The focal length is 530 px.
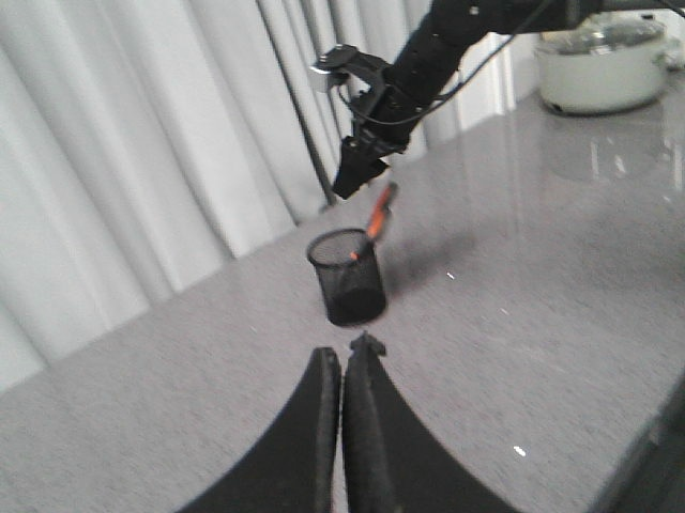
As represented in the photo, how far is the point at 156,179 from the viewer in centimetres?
75.6

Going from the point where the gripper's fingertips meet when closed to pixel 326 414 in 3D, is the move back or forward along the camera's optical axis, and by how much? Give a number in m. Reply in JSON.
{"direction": "back", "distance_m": 0.031}

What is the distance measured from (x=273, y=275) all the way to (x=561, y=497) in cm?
51.1

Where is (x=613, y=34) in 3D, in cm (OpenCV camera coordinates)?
(56.6, -42.0, 111.4)

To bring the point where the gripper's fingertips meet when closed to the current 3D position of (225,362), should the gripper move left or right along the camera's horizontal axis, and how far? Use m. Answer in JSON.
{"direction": "left", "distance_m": 0.146}

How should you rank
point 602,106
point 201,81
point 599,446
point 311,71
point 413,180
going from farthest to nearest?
point 602,106 > point 413,180 > point 201,81 > point 311,71 > point 599,446

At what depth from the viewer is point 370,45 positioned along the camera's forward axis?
100.5 centimetres

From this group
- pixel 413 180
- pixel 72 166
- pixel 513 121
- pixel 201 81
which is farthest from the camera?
pixel 513 121

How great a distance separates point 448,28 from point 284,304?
0.436 meters

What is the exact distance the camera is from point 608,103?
108.6 cm

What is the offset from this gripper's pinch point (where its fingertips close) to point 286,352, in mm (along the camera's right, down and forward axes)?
(-70, 111, 535)

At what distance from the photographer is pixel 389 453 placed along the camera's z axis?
0.241 ft

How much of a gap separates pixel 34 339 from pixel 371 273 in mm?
472

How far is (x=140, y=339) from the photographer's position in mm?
743

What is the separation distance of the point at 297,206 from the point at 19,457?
566 mm

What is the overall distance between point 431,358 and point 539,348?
0.375ft

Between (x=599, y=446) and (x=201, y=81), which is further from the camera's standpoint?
(x=201, y=81)

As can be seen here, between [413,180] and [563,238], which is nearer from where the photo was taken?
[563,238]

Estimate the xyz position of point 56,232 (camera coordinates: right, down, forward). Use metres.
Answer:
(-0.368, -0.004, 0.683)

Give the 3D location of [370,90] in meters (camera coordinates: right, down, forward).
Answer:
(0.027, -0.144, 0.523)

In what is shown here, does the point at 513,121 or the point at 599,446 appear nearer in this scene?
the point at 599,446

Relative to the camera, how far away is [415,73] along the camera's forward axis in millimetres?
489

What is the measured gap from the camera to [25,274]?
0.699 m

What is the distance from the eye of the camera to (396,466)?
0.071 meters

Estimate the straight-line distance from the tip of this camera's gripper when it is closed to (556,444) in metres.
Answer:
0.422

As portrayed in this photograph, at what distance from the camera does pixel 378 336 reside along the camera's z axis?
2.101 feet

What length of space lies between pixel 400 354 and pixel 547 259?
0.830 feet
